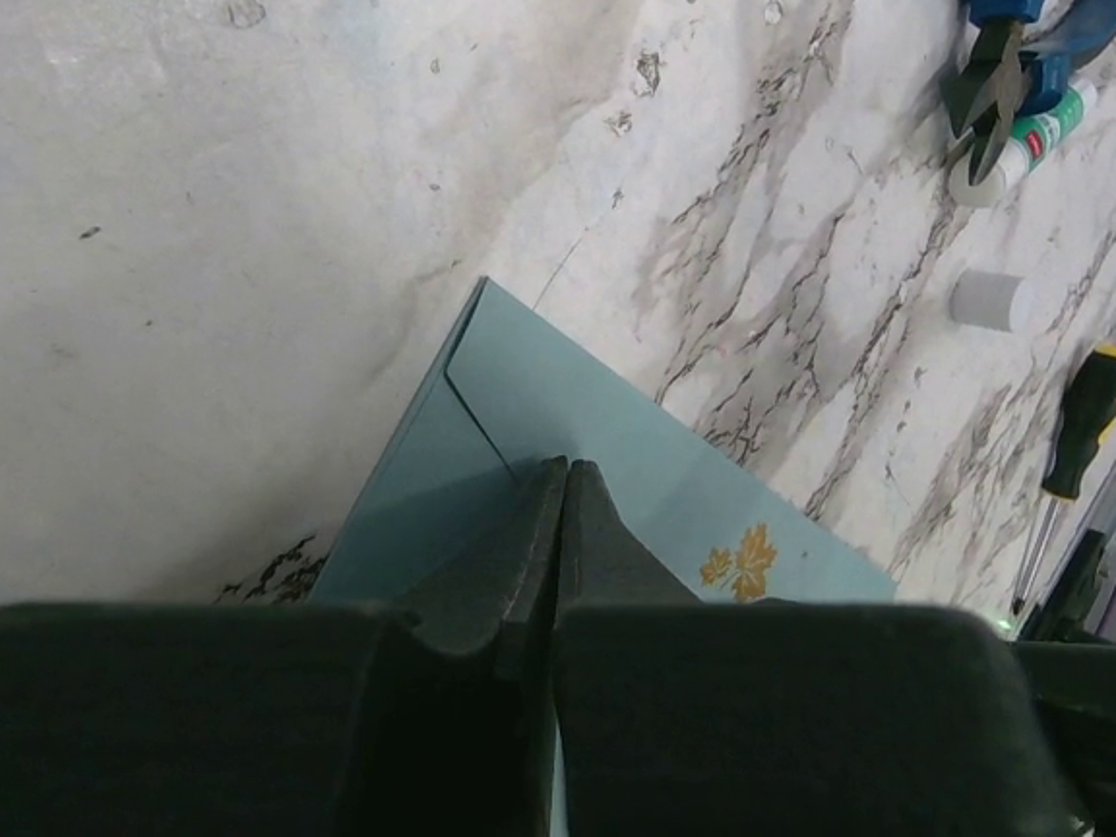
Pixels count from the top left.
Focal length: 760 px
Q: I'm about to grab the small white cap at (989, 299). How wide is it? Measure in cm.
A: 1.9 centimeters.
Q: how far apart the small white cap at (989, 299) and the teal paper envelope at (514, 396)
[A] 34.5 centimeters [B] 19.6 centimeters
A: [B] 19.6 centimeters
Q: Actual length of the small white cap at (989, 299), please.
[A] 7.3 centimeters [B] 4.5 centimeters [C] 2.8 centimeters [D] 1.7 centimeters
A: [C] 2.8 centimeters
Q: farther from camera: the small white cap at (989, 299) or the teal paper envelope?
[A] the teal paper envelope [B] the small white cap
A: [B] the small white cap
